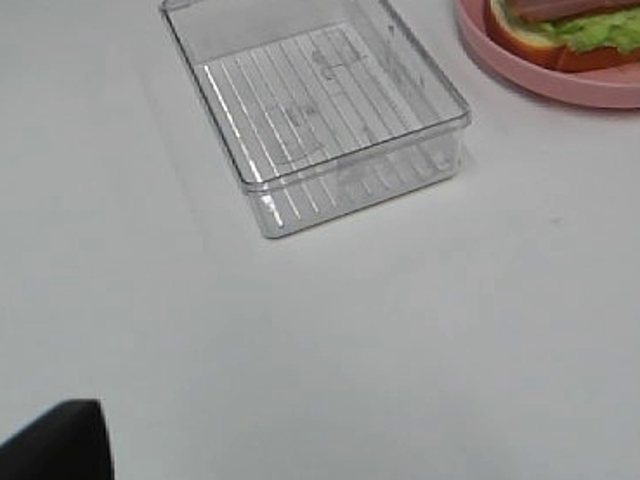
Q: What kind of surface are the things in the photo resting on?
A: A plain white tabletop
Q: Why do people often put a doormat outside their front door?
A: It lets people wipe dirt off their shoes before they come inside.
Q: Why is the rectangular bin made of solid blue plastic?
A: The bin isn't solid blue; it is clear and see-through.
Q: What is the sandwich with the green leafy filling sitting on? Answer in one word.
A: Plate
Q: Say the depth of point x=522, y=397. No need to be exact. Say it as you would aloud.
A: three hundred ninety-eight millimetres
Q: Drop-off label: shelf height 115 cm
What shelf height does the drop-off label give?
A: 115 cm
Q: depth of the plate @ x=620, y=84
No need to be exact. Say it as you would aloud.
A: four hundred ninety-nine millimetres
